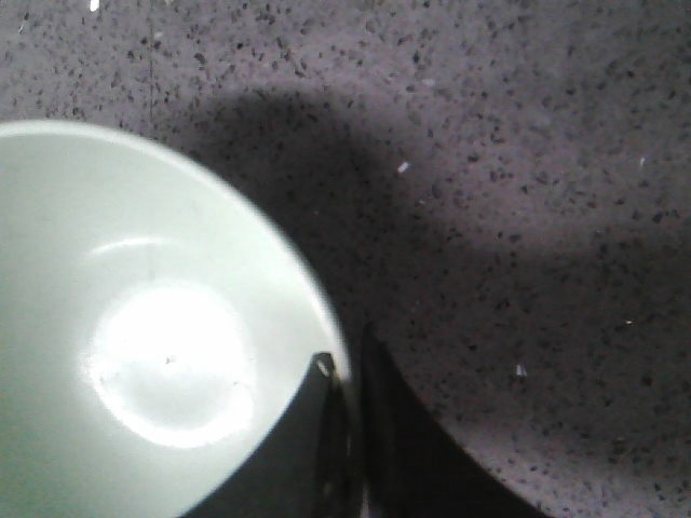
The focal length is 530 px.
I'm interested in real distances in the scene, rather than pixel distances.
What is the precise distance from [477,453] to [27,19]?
206 mm

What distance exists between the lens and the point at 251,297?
14.3 centimetres

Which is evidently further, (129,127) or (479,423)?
(129,127)

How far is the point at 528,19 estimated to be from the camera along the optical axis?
0.14 meters

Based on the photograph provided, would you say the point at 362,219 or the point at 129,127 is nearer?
the point at 362,219

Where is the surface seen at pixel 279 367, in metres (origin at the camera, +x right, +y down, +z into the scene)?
(-0.019, 0.033, 0.144)

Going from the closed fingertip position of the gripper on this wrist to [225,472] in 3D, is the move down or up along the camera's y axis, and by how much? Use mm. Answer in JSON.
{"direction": "down", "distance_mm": 32}

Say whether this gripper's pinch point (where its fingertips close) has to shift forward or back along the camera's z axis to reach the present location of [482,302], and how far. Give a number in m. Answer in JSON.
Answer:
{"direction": "forward", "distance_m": 0.025}

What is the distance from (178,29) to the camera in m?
0.17

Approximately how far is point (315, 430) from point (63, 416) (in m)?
0.11

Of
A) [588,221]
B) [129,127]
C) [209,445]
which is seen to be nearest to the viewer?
[588,221]

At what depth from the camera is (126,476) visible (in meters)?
0.16

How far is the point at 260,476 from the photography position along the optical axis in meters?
0.07

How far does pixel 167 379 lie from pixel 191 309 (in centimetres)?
2.4

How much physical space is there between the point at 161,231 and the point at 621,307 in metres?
0.12

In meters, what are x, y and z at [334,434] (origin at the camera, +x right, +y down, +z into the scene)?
(-0.002, 0.030, 0.084)

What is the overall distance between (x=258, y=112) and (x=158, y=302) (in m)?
0.06

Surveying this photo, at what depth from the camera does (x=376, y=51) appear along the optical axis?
148 mm

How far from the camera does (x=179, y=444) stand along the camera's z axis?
0.518ft

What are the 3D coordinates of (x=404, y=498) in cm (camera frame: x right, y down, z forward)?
(0.7, 3.0, 6.4)

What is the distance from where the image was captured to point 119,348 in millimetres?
159

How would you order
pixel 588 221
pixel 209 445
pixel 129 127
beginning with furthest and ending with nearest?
pixel 129 127 > pixel 209 445 > pixel 588 221

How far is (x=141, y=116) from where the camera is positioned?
0.17 metres

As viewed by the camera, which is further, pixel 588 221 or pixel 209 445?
pixel 209 445

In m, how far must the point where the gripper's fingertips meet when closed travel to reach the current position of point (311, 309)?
0.02

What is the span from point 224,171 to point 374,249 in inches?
2.13

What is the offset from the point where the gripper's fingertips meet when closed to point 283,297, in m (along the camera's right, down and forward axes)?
(-0.018, -0.019, 0.018)
